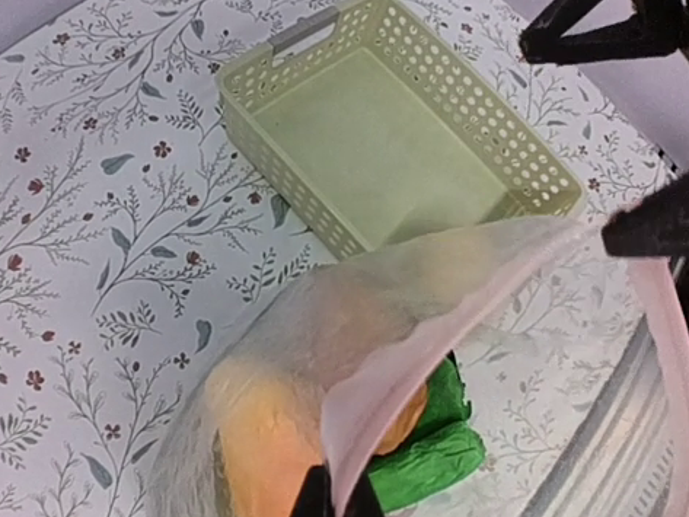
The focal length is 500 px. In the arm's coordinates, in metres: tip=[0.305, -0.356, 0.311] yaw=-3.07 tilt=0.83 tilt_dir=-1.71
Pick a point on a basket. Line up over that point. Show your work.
Basket: pixel (389, 144)
Where the gripper would land: (277, 447)
Gap right in the image ≈ 0.122 m
Gap up in the image ≈ 0.270 m
Image right, in the arm's axes = (cos(yaw), sin(yaw)) = (cos(-3.07), sin(-3.07)) = (-0.997, -0.072)
Image up, in the arm's axes = (-sin(yaw), cos(yaw)) = (0.072, -0.997)
Move = gap right × image right + gap up × image up = 0.122 × (-0.997, -0.072) + 0.270 × (0.072, -0.997) = (-0.102, -0.278) m
New position = tip + move = (0.305, -0.356) + (-0.102, -0.278) = (0.203, -0.634) m
Distance to move = √((-0.102)² + (-0.278)²) = 0.296 m
Already lined up (within 0.02 m)? 0.296 ≥ 0.02, so no
